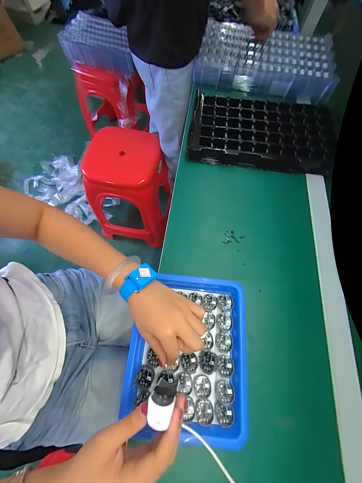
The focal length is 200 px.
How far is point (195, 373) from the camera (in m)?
0.284
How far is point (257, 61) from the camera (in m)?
0.527
